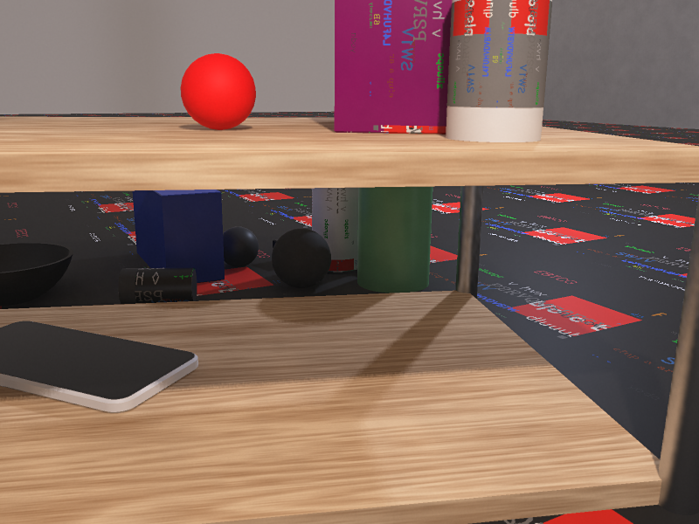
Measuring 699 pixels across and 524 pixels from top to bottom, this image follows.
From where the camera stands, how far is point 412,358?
1.428 ft

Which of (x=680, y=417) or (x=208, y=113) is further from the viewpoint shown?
(x=208, y=113)

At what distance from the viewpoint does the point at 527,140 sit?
296 mm

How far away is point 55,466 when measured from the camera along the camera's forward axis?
0.308 metres

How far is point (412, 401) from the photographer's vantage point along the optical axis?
376 mm

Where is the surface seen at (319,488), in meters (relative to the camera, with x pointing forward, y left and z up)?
(0.293, 0.013, -0.101)

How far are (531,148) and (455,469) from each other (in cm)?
15.1

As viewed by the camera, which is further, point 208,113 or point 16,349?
point 16,349

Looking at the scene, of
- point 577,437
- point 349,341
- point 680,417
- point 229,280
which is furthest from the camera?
point 229,280

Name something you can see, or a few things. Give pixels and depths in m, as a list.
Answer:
- phone (87, 366): 0.398 m
- battery (157, 285): 0.557 m
- mug (394, 238): 0.603 m
- ball (239, 246): 0.678 m

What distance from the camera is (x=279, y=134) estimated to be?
1.092 feet

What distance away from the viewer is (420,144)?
278mm

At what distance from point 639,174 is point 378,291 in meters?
0.374

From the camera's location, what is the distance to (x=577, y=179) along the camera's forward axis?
0.844ft

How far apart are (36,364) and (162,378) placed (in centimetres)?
8.3

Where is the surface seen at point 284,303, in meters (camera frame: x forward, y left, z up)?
(0.544, 0.054, -0.034)

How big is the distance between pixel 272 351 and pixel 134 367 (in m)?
0.091

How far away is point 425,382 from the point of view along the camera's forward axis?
39.9 centimetres
